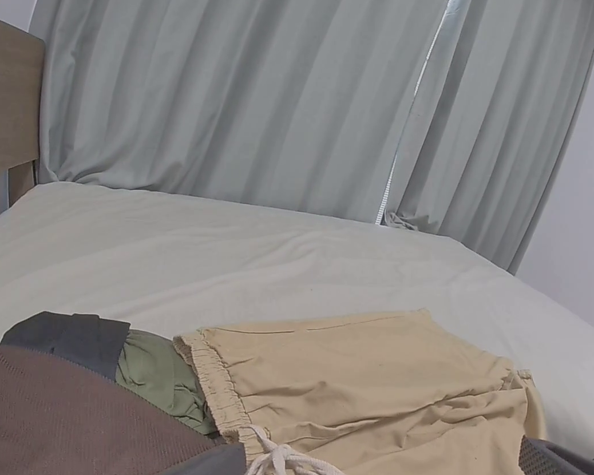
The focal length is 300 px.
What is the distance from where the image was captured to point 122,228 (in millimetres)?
685

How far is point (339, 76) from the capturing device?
1143 millimetres

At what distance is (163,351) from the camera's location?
0.953 ft

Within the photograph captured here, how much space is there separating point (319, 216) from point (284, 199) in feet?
0.543

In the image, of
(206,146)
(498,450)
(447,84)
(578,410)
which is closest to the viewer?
(498,450)

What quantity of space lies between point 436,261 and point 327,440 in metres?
0.928

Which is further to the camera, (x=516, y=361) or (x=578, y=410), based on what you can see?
(x=516, y=361)

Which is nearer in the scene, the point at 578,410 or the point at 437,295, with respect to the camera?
the point at 578,410

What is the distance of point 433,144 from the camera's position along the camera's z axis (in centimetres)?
136.5

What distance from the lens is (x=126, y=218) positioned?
29.60 inches

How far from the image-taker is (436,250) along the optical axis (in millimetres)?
1187

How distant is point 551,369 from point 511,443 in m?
0.301

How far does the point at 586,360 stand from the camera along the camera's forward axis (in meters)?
0.468

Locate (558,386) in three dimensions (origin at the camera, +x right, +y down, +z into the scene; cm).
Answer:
(48.5, 26.8, 36.6)

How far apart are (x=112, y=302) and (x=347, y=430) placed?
0.365m

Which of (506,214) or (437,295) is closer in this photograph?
(437,295)

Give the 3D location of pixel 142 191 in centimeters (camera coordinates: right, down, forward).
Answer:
(-56.3, -17.8, 107.3)

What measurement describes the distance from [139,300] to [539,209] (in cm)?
235.8

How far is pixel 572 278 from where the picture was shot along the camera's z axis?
1.470 metres

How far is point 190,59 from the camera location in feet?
3.227

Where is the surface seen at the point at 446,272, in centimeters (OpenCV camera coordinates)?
(50.3, 10.6, 91.7)

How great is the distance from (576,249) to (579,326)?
1.213m

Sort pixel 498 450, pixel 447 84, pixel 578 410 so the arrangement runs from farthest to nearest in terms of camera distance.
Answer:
pixel 447 84 → pixel 578 410 → pixel 498 450
